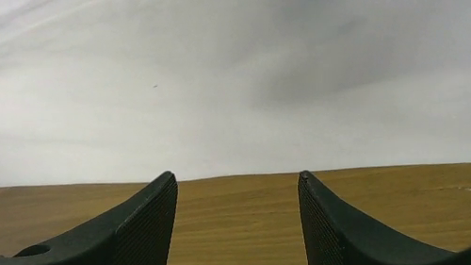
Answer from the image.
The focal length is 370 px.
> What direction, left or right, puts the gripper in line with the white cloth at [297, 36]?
The white cloth at [297, 36] is positioned to the gripper's right.
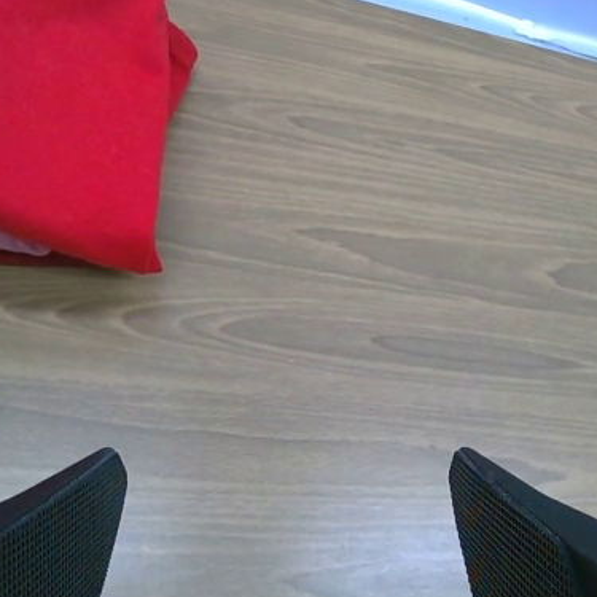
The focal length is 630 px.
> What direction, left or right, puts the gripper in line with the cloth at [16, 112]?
The cloth at [16, 112] is positioned to the gripper's left.
